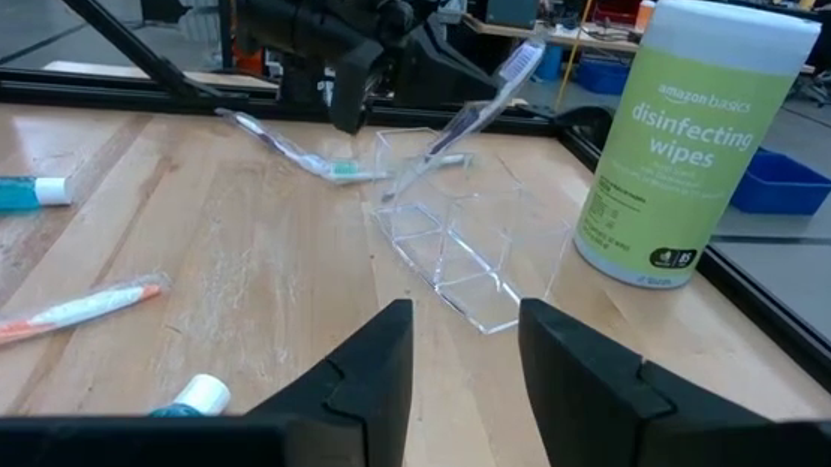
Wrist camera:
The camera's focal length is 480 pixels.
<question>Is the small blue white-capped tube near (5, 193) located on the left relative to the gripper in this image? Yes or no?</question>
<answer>yes</answer>
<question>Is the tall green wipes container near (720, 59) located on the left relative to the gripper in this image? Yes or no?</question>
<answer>no</answer>
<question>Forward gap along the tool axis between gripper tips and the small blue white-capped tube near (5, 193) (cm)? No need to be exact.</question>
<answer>26 centimetres forward.</answer>
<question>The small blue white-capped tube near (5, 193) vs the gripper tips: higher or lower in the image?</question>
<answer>The small blue white-capped tube near (5, 193) is higher in the image.</answer>
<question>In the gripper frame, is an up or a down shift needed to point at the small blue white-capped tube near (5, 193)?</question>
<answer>You'd move down.</answer>
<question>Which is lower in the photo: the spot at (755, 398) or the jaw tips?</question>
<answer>The spot at (755, 398) is lower in the photo.</answer>
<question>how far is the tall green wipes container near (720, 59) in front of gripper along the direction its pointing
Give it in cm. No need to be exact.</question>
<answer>The tall green wipes container near (720, 59): 23 centimetres.</answer>
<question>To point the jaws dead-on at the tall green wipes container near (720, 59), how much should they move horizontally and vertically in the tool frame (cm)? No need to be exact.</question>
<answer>The gripper should go 18 centimetres right and 5 centimetres up.</answer>
